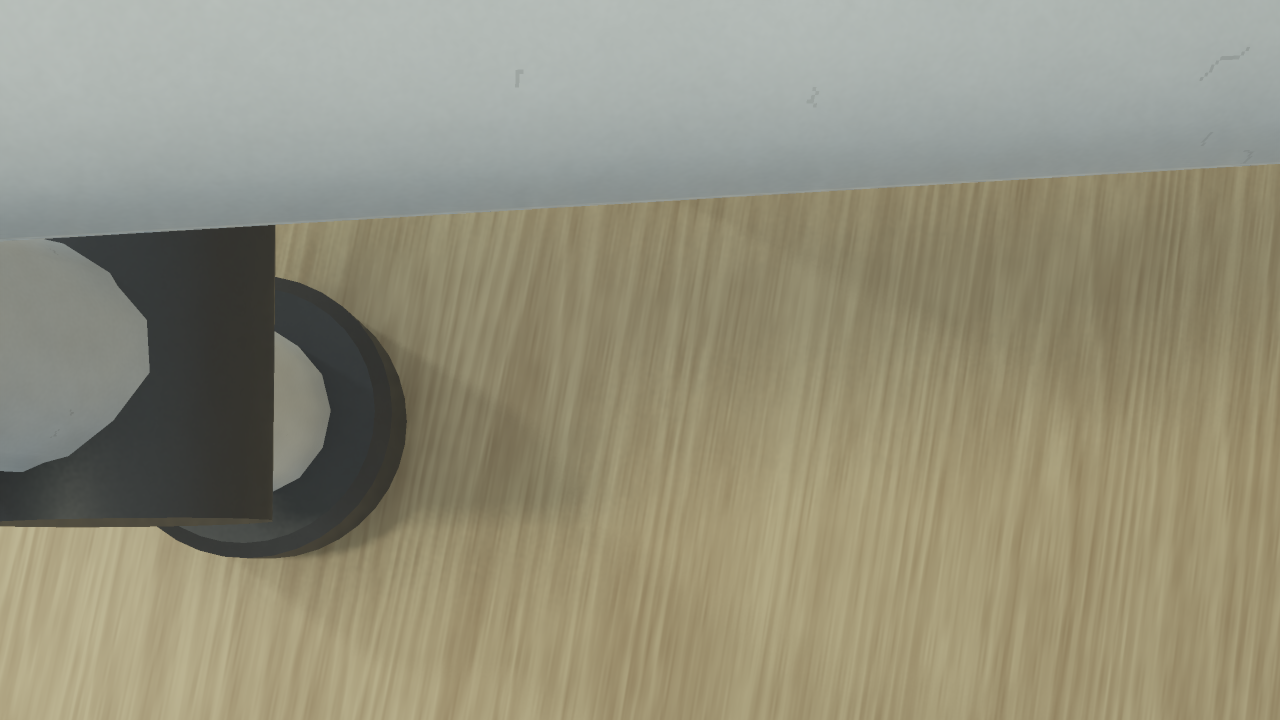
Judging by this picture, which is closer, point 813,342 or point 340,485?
point 340,485

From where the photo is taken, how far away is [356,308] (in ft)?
1.502

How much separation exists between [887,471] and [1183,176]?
0.125 meters

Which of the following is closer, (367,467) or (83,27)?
(83,27)

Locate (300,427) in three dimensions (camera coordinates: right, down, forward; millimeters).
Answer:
(-84, 17, 388)

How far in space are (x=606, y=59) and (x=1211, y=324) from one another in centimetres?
35.6

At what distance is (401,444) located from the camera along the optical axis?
1.453ft

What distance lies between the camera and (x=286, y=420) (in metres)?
0.372

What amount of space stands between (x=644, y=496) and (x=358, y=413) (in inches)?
3.42

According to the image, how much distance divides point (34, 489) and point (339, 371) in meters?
0.133

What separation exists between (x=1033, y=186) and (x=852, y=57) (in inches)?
12.86

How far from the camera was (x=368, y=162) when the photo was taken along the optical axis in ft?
0.485

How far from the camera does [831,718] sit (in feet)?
1.452

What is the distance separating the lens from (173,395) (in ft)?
0.982

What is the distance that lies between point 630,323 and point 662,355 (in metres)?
0.013

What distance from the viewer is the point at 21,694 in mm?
443

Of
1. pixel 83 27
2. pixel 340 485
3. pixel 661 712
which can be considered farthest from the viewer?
pixel 661 712

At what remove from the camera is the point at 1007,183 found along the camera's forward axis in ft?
1.518

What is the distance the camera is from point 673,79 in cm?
14.9

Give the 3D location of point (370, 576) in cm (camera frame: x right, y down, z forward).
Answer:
(-7.7, 6.2, 44.8)

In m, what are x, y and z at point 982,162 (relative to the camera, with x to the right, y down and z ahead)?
(0.037, -0.021, 0.167)

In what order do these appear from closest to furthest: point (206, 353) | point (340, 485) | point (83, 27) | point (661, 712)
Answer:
point (83, 27) < point (206, 353) < point (340, 485) < point (661, 712)

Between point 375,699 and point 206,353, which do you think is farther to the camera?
point 375,699
